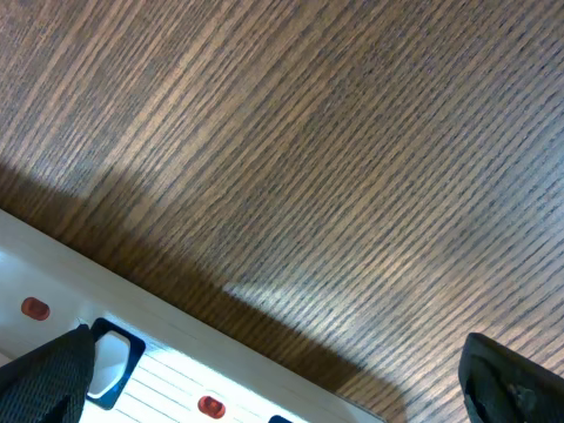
[request] What is the direct line distance between the spot at (362, 115) and the spot at (535, 266)?
A: 19.5 centimeters
B: 13.4 centimeters
C: 6.3 centimeters
D: 9.2 centimeters
[reply] C
[request] camera to the spot at (362, 115) distance pls
A: 10.1 centimeters
B: 5.5 centimeters
[reply] A
[request] For this image, determine the depth of the spot at (535, 266).
A: 2.2 centimeters
B: 4.8 centimeters
C: 10.5 centimeters
D: 23.0 centimeters
[reply] C
